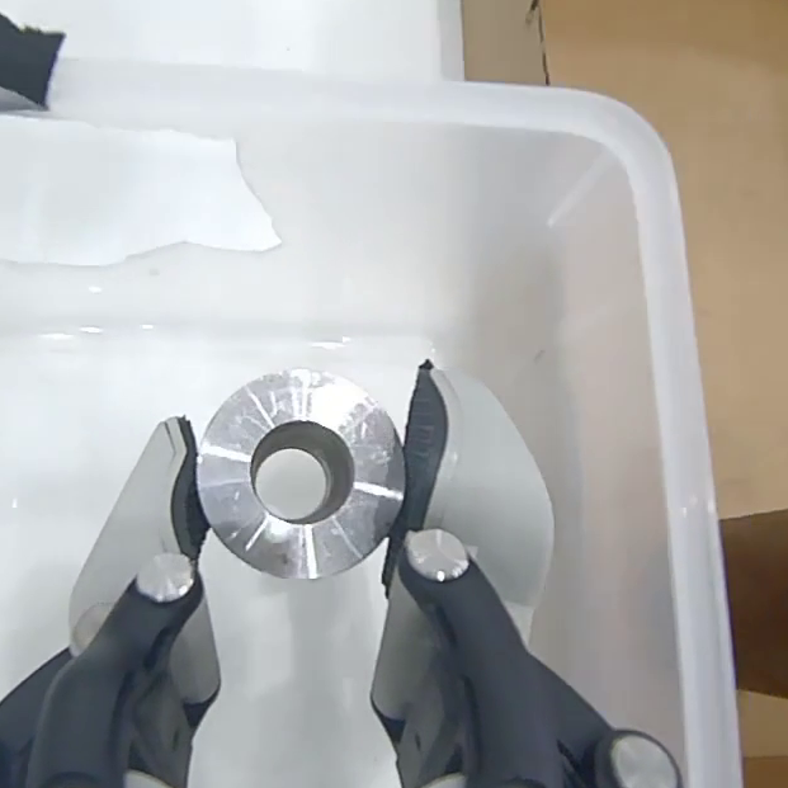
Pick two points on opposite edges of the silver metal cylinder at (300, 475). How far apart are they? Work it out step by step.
True size ≈ 3.8 cm
Endpoints: (300, 369), (300, 577)
Size in the image = 577 − 369 = 208 px
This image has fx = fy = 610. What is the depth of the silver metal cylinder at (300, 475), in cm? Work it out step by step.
Distance from the camera = focal length × true size / size in the image = 610 × 3.8 / 208 = 11.1 cm
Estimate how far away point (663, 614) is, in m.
0.098
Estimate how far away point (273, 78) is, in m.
0.110
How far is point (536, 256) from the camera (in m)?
0.142
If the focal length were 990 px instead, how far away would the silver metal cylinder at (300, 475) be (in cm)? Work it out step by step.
Distance from the camera = focal length × true size / size in the image = 990 × 3.8 / 208 = 18.1 cm
